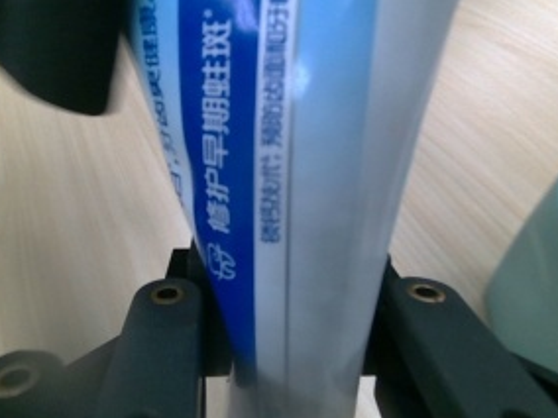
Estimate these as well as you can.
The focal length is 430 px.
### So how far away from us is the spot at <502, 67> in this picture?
Around 35.4 centimeters

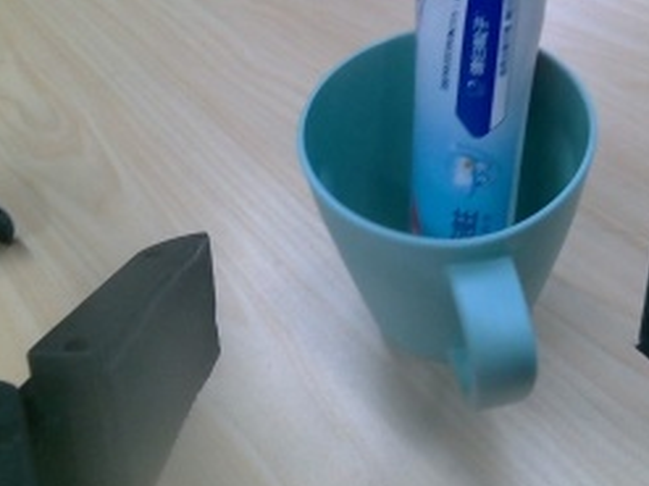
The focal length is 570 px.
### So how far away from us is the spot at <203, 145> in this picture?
Around 32.5 centimeters

